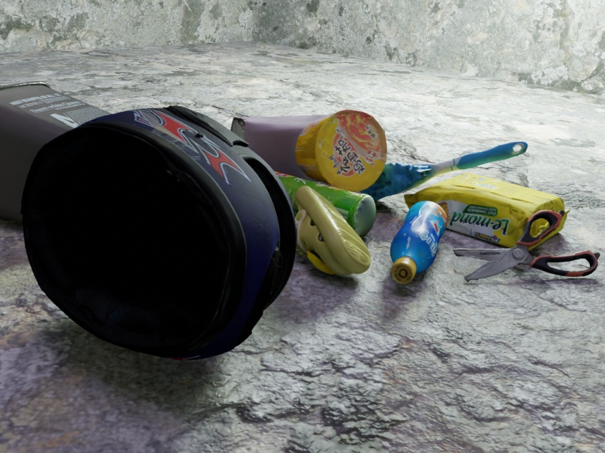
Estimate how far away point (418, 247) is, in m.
0.908
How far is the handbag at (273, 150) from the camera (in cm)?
120.2
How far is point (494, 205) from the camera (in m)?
1.082
